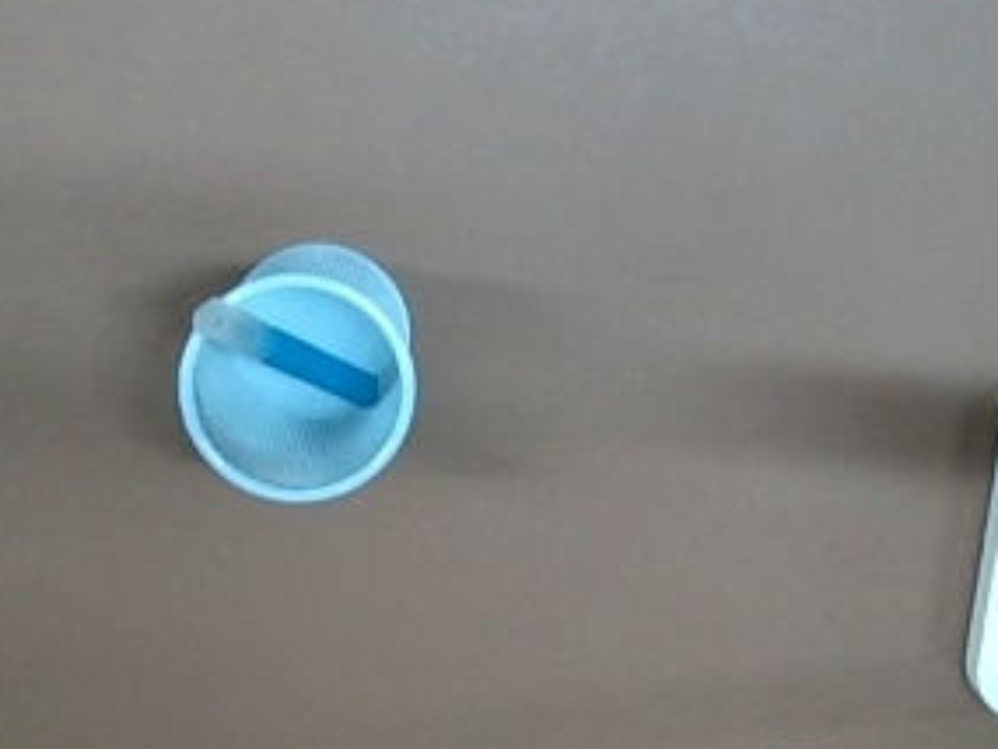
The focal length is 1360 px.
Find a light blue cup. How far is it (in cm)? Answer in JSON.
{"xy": [292, 442], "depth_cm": 56.9}
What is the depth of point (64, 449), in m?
0.611
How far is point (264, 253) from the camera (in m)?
0.598
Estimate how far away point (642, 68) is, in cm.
58.8
